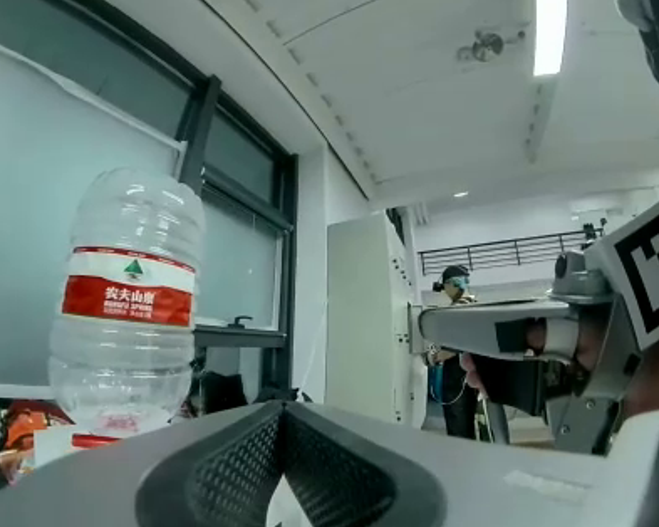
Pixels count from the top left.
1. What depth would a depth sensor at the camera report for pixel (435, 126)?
around 211 centimetres
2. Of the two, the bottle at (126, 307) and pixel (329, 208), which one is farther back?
pixel (329, 208)
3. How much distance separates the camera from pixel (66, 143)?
around 59 centimetres
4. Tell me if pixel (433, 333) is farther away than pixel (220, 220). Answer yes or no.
no
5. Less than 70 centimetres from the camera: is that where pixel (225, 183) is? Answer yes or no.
no
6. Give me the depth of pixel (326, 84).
around 171 centimetres
